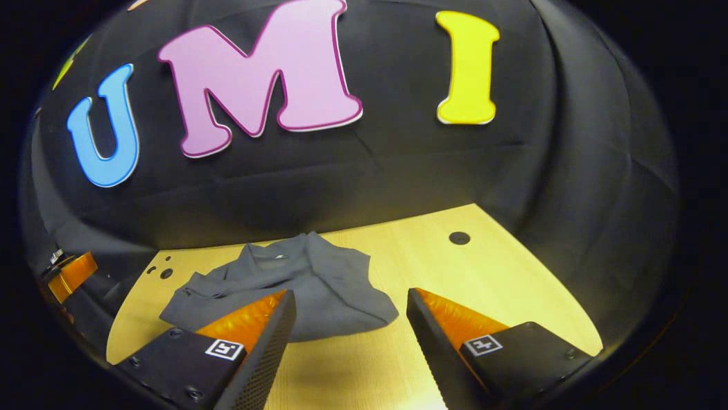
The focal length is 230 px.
Comparing the surface at x=186, y=245 and the surface at x=295, y=66, the smaller distance from the camera belongs to the surface at x=295, y=66.
Seen from the camera, the surface at x=182, y=273 lies at a depth of 17.2 in.
From where the picture was taken, the surface at x=319, y=54 is about 11.2 in away.
